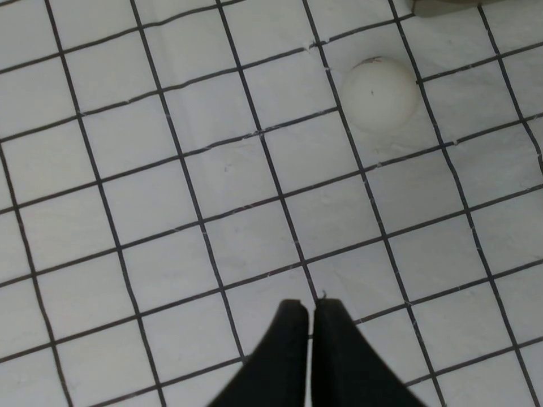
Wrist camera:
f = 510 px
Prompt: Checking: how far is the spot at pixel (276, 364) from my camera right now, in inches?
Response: ~3.4in

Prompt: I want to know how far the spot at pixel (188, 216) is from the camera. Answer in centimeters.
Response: ~28.7cm

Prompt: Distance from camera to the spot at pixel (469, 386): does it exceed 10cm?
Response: yes

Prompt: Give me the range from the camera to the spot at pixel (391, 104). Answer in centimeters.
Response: ~25.5cm

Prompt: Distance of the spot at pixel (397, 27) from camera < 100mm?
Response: no

